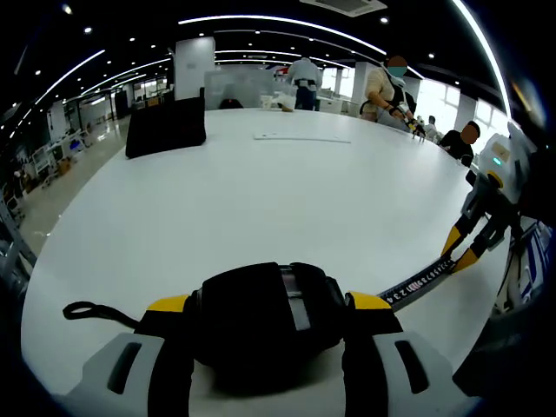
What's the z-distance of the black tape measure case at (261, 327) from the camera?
5.7cm

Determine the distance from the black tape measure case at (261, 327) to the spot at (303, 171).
30.9cm

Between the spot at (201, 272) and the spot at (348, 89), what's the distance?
664.6cm

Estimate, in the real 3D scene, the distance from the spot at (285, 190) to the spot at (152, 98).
574.9cm

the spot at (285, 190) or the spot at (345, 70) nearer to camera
The spot at (285, 190)

